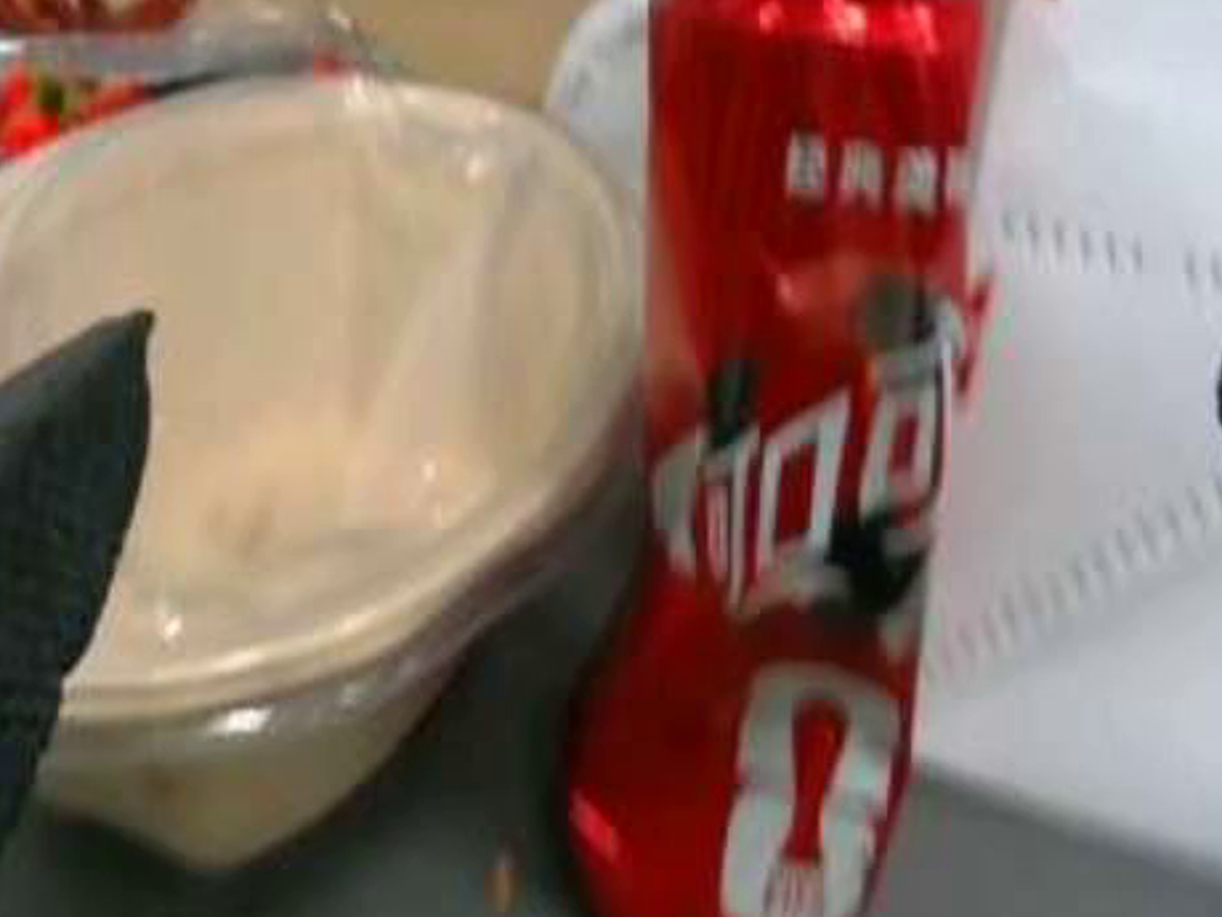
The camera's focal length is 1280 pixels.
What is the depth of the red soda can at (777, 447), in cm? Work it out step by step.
True size ≈ 4.7 cm
Edges: (648, 434), (944, 466)
Size in the image = √((944 − 648)² + (466 − 434)²) = 298 px
Distance = focal length × true size / size in the image = 1280 × 4.7 / 298 = 20.2 cm
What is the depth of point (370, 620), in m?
0.19
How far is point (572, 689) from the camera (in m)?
0.29
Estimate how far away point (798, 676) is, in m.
0.21
